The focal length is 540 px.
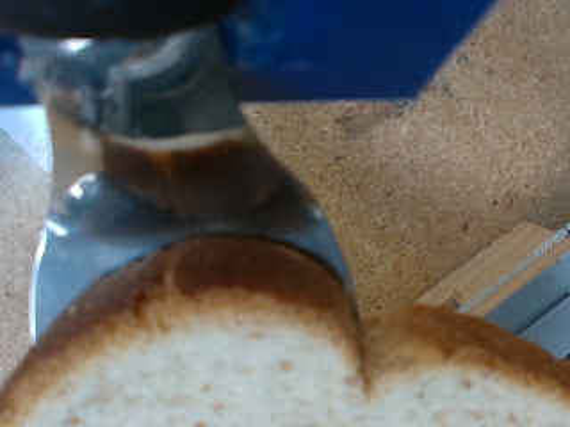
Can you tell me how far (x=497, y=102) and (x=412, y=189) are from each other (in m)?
0.05

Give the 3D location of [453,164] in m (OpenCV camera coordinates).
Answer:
(0.063, -0.018, 0.215)

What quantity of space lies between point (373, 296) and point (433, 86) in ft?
0.28

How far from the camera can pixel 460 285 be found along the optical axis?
213mm

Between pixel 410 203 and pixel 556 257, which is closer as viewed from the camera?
pixel 556 257

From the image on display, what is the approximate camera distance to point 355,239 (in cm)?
21.6

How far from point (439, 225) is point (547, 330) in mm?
71

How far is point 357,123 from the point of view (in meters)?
0.21

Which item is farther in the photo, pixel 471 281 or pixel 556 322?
pixel 471 281

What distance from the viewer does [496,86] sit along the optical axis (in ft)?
0.69

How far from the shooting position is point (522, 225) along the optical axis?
22.0cm

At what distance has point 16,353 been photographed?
0.21 m

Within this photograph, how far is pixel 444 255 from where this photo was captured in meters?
0.22

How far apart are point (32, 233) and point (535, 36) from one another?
0.20 meters

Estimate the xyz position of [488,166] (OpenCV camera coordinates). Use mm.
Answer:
(77, -18, 216)

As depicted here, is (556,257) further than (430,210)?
No

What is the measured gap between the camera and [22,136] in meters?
0.19

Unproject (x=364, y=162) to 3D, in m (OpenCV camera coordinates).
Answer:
(0.027, -0.019, 0.210)

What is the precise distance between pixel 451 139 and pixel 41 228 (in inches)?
6.20

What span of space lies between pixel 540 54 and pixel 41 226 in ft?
0.65

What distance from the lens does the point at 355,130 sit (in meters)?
0.21
